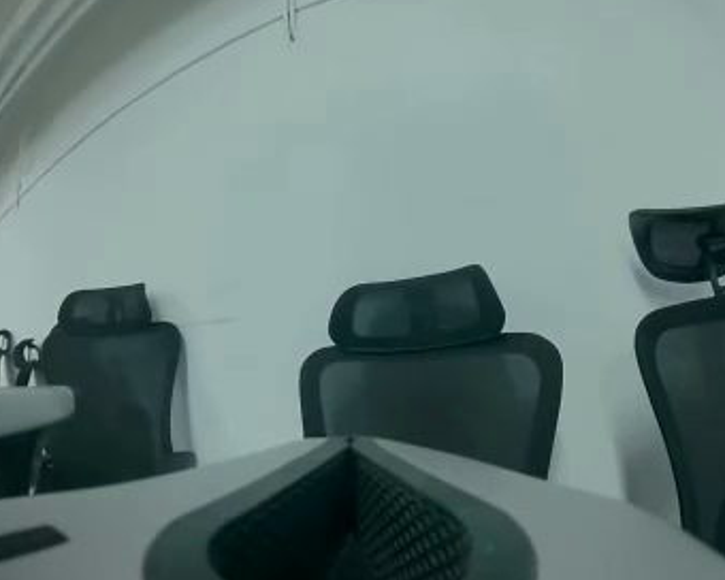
distance camera to point column 293, row 263: 874 millimetres
distance camera to point column 303, row 118: 887 millimetres
distant one of point column 485, row 357, point column 412, row 60: point column 412, row 60
